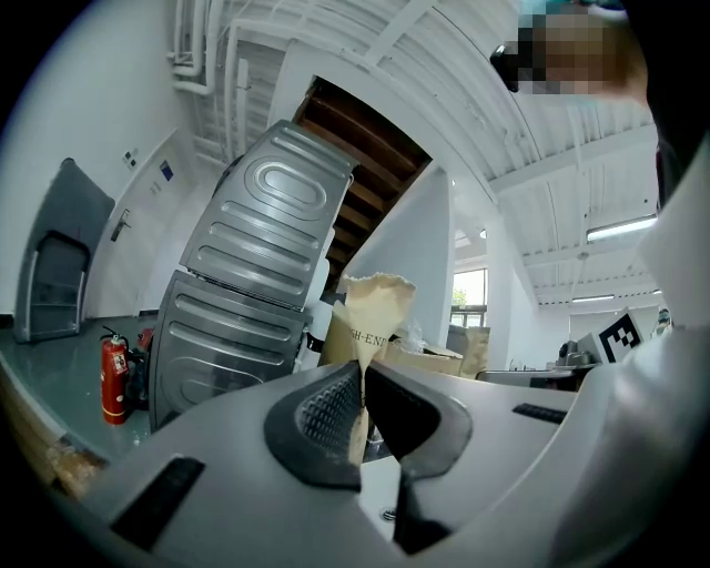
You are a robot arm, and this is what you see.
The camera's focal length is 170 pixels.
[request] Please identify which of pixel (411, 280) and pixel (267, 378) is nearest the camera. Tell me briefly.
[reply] That's pixel (267, 378).
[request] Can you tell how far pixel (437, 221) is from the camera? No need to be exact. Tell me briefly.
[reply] It's 1.3m away.
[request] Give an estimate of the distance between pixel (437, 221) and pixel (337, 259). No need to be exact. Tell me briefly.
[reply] roughly 1.3m
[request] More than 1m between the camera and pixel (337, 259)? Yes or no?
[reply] yes
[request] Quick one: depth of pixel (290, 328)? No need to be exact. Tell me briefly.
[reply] Pixel (290, 328) sits about 0.6m away.
